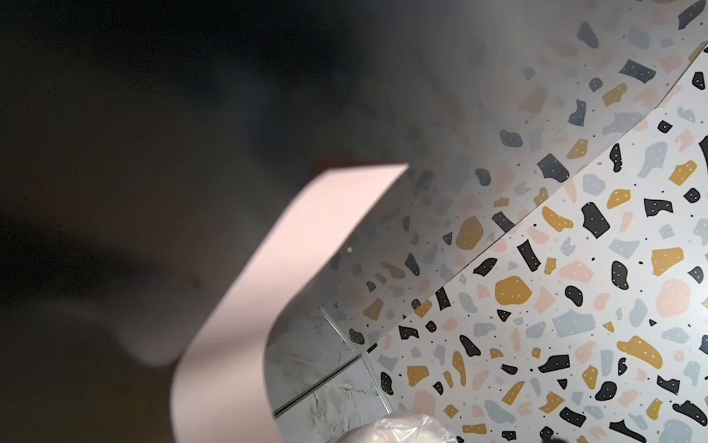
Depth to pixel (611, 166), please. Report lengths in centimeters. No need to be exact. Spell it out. Fifty-eight centimetres.
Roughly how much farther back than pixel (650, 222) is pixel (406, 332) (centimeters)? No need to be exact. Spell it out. Twenty-one centimetres.
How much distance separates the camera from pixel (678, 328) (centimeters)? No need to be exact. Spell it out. Fifty-five centimetres.
